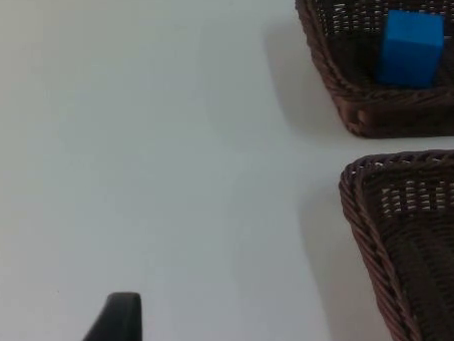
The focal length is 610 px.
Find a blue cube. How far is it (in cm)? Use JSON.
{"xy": [413, 47], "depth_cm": 56.3}
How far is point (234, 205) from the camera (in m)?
0.521
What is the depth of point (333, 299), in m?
0.458
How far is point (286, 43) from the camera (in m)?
0.681
